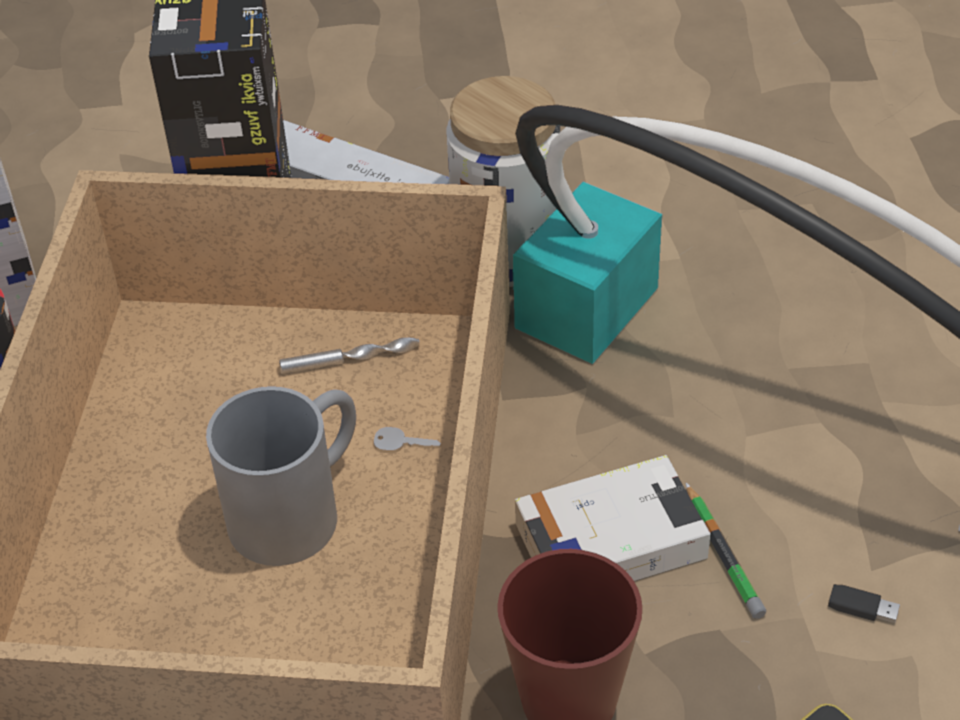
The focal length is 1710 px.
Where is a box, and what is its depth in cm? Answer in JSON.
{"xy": [619, 519], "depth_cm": 108.9}
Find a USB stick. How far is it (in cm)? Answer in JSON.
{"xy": [862, 604], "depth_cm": 106.0}
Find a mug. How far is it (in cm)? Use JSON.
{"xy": [285, 496], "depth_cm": 105.5}
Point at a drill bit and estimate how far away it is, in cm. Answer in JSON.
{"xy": [340, 355], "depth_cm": 121.6}
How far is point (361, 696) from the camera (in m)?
0.914
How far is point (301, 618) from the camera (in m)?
1.074
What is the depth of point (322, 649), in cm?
105.8
